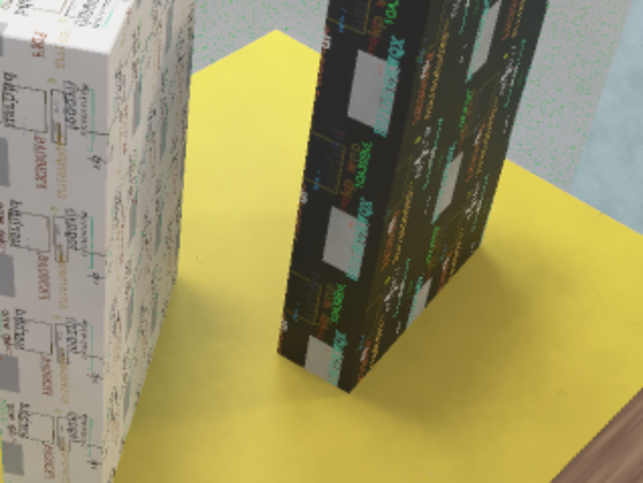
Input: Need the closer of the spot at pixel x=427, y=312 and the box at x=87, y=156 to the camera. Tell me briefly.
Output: The box at x=87, y=156 is closest.
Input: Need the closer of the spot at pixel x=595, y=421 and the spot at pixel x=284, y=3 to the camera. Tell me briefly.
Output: The spot at pixel x=595, y=421 is closest.
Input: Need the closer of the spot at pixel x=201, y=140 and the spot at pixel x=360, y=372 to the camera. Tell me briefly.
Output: The spot at pixel x=360, y=372 is closest.
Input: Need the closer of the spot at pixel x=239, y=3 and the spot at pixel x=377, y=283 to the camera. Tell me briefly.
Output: The spot at pixel x=377, y=283 is closest.
